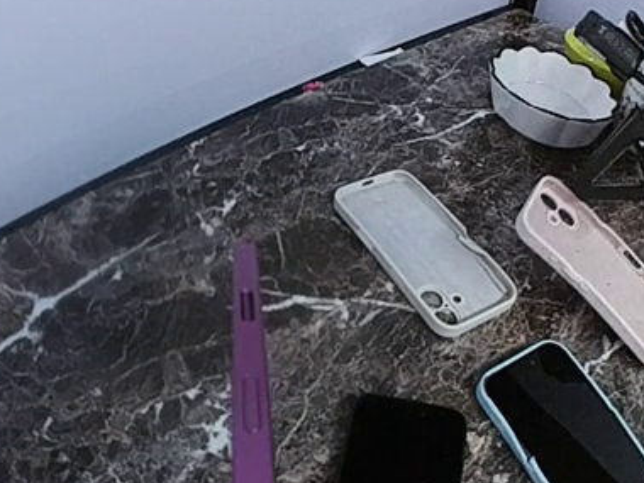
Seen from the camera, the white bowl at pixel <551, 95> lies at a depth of 57.2 centimeters.
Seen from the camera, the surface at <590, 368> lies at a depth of 37.3 centimeters.
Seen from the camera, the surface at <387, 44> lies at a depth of 68.2 centimeters.
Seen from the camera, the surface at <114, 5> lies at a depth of 40.9 centimeters.
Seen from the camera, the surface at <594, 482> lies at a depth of 30.2 centimeters.
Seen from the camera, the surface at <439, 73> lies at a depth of 61.9 centimeters.
